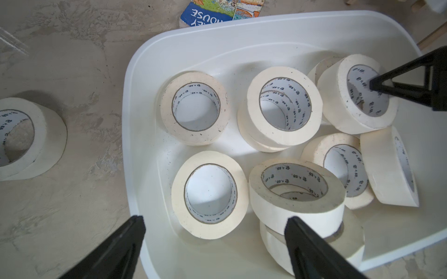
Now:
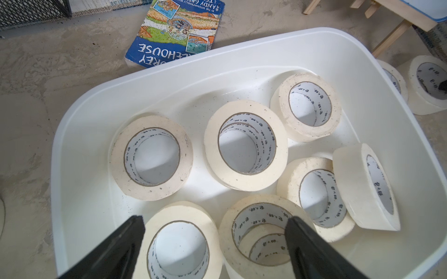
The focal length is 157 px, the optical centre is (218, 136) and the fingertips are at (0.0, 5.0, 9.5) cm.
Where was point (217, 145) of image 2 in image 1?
[258, 101]
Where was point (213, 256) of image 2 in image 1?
[240, 198]
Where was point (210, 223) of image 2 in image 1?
[240, 171]
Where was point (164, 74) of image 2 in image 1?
[218, 32]
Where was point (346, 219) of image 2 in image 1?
[366, 192]
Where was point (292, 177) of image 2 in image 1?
[319, 147]
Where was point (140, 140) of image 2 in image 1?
[184, 94]
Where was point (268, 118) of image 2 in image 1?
[307, 86]
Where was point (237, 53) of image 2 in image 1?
[285, 23]
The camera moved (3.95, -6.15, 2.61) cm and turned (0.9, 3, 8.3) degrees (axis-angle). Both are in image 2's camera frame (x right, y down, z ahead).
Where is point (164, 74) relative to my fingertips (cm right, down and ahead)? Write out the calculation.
Same point in image 1: (218, 32)
Lens distortion: small, but non-square pixels can throw off triangulation
Depth by eye ≈ 20.9 cm
Right of the camera ≈ -7.2 cm
Down from the camera ≈ -7.7 cm
From the fingertips = (right, down, depth) - fingertips = (-7.2, -7.7, 20.9) - (0.0, 5.0, 9.5) = (-7.2, -12.7, 11.4) cm
Would closing now pinch that exact spot? no
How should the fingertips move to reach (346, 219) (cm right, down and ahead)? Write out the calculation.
Same point in image 1: (366, 192)
Lens distortion: small
With the camera's turn undone = (366, 192) rotated by (-0.9, -3, -8.3) degrees = (358, 172)
Parallax in y = 172 - 219 = -47 px
Pixels from centre = 172 - 136 = 36 px
Depth = (focal length × move down - pixels from centre × move ahead) / parallax = (157 × (-6.15) - 36 × 2.61) / (-47) = (-965.55 - 93.96) / (-47) = -1059.51 / (-47) = 22.5 cm
Right of the camera ≈ 18.4 cm
Down from the camera ≈ 11.2 cm
From the fingertips = (right, down, depth) - fingertips = (18.4, 11.2, 22.5) - (0.0, 5.0, 9.5) = (18.4, 6.2, 13.0) cm
Would closing now pinch that exact spot? no
